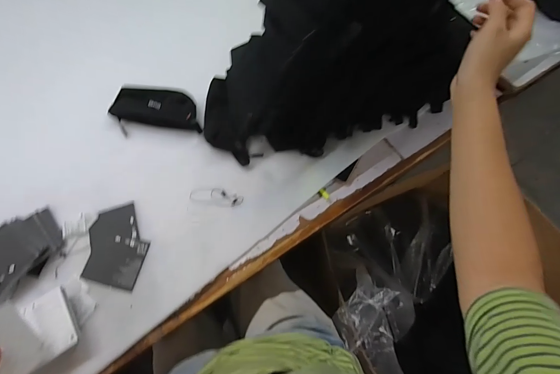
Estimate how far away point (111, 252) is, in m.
0.52
